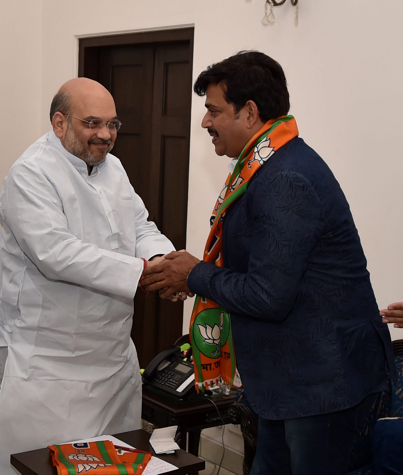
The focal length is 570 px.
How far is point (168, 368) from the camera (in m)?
2.744
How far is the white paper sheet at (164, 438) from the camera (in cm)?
201.4
